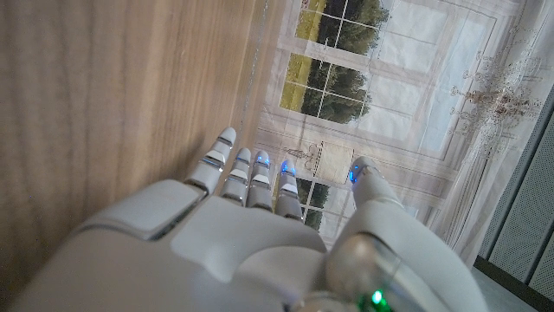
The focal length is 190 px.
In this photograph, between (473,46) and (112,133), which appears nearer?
(112,133)

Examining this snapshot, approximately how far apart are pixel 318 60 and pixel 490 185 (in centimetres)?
67.6

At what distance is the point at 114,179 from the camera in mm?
100

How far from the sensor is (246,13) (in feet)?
0.774

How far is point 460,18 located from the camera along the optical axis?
1.811 feet

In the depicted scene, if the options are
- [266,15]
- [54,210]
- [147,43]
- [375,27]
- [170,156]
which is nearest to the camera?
[54,210]

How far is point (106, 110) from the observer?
0.086 metres

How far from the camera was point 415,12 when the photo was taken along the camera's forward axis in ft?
1.808

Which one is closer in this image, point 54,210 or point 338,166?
point 54,210

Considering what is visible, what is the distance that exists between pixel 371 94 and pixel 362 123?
8.3cm

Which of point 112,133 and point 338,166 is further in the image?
point 338,166

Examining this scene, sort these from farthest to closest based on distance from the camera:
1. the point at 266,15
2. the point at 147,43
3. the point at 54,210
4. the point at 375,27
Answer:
the point at 375,27
the point at 266,15
the point at 147,43
the point at 54,210

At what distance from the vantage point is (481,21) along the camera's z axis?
0.554m

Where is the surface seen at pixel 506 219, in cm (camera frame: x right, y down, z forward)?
(135.4, 31.4, 115.2)

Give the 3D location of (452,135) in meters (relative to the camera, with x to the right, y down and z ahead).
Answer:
(0.545, -0.080, 0.611)

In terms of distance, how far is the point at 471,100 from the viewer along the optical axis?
1.942ft

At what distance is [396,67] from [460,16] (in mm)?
206

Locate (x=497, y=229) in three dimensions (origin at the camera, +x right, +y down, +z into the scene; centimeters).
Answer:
(132.4, 37.5, 117.6)

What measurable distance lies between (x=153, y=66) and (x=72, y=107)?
0.154 feet

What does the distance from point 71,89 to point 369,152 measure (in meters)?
0.663

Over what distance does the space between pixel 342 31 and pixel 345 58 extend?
0.070 meters

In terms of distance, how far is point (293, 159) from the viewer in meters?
0.634

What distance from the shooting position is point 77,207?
3.29 inches
